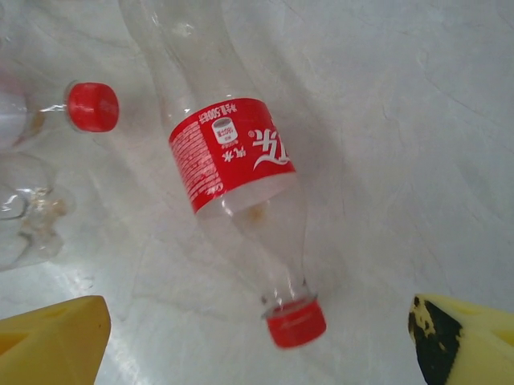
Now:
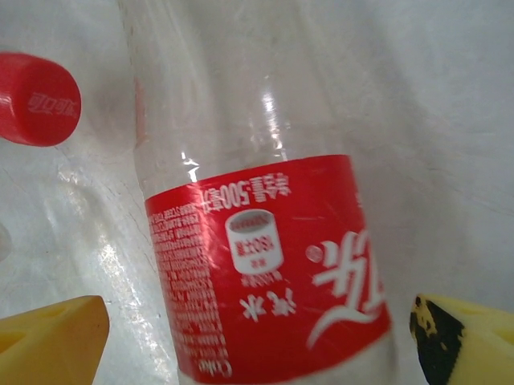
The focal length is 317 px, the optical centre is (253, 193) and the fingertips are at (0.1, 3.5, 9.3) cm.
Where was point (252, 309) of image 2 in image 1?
[227, 157]
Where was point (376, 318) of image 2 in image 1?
[285, 163]
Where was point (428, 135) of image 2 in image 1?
[314, 103]
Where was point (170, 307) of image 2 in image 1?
[189, 176]
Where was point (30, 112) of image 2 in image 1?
[100, 109]
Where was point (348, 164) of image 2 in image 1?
[264, 106]
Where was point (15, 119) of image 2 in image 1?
[94, 114]
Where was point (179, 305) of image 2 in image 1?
[194, 170]
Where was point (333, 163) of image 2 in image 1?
[255, 101]
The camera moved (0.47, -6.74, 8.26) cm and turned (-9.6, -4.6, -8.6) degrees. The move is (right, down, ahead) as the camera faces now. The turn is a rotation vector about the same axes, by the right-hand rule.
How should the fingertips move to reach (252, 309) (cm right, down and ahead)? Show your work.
Match in image 1: (227, 157)
Lens distortion: small
Corrected for the turn = (227, 157) rotated by (9.6, 4.6, 8.6) degrees = (262, 100)
Parallax in y = 100 - 309 = -209 px
Pixels from centre = 100 - 193 = -93 px
Depth = (focal length · move down - pixels from centre · move ahead) / parallax = (317 · (-6.74) - (-93) · 8.26) / (-209) = (-2136.58 - (-768.18)) / (-209) = -1368.4 / (-209) = 6.5 cm
Right of the camera = (x - centre x) · depth / focal length = (252 - 253) · 6.5 / 317 = 0.0 cm
Down from the camera = (y - centre y) · depth / focal length = (309 - 193) · 6.5 / 317 = 2.4 cm
Offset = (right, down, depth) - fingertips = (0.0, 2.4, 6.5) - (0.1, 3.5, 9.3) = (-0.1, -1.1, -2.8) cm
If I closed now, would that point be between the fingertips? no
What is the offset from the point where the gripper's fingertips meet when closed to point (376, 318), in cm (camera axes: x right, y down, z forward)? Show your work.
Match in image 1: (285, 163)
Lens distortion: small
Corrected for the turn = (285, 163) rotated by (9.6, 4.6, 8.6) degrees = (321, 115)
Parallax in y = 115 - 318 = -203 px
Pixels from centre = 115 - 193 = -78 px
Depth = (focal length · move down - pixels from centre · move ahead) / parallax = (317 · (-6.74) - (-78) · 8.26) / (-203) = (-2136.58 - (-644.28)) / (-203) = -1492.3 / (-203) = 7.4 cm
Right of the camera = (x - centre x) · depth / focal length = (376 - 253) · 7.4 / 317 = 2.9 cm
Down from the camera = (y - centre y) · depth / focal length = (318 - 193) · 7.4 / 317 = 2.9 cm
Offset = (right, down, depth) - fingertips = (2.9, 2.9, 7.4) - (0.1, 3.5, 9.3) = (2.8, -0.6, -1.9) cm
If I closed now, would that point be between the fingertips? maybe
